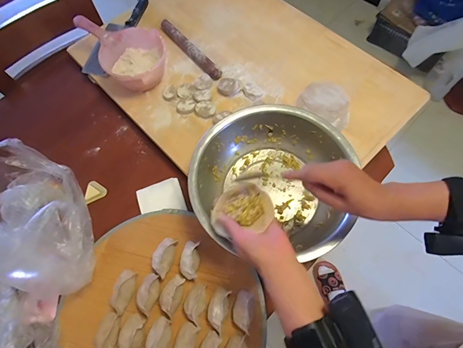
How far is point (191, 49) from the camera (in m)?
0.73
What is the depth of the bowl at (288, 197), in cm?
55.1
